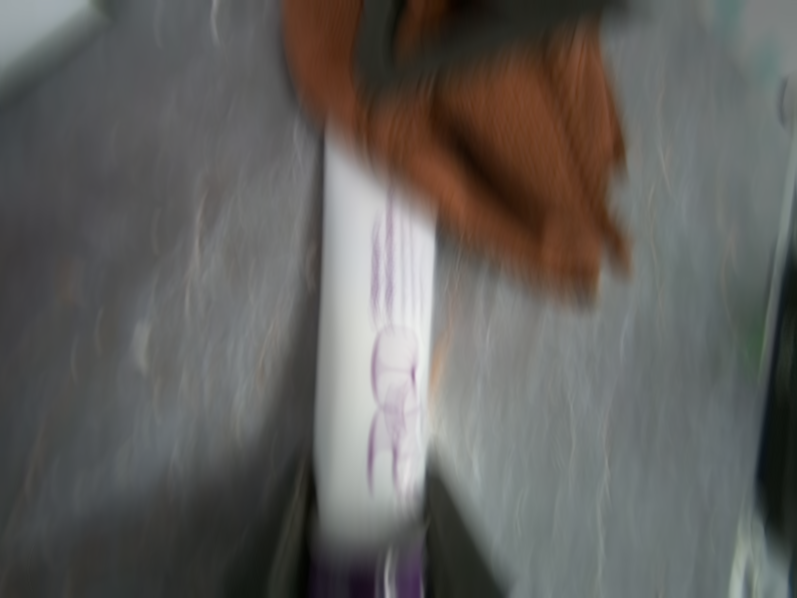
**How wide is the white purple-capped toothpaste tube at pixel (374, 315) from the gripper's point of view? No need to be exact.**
~3 cm

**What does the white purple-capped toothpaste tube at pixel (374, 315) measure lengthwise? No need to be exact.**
~10 cm

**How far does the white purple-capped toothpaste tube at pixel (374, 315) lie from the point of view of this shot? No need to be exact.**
~9 cm

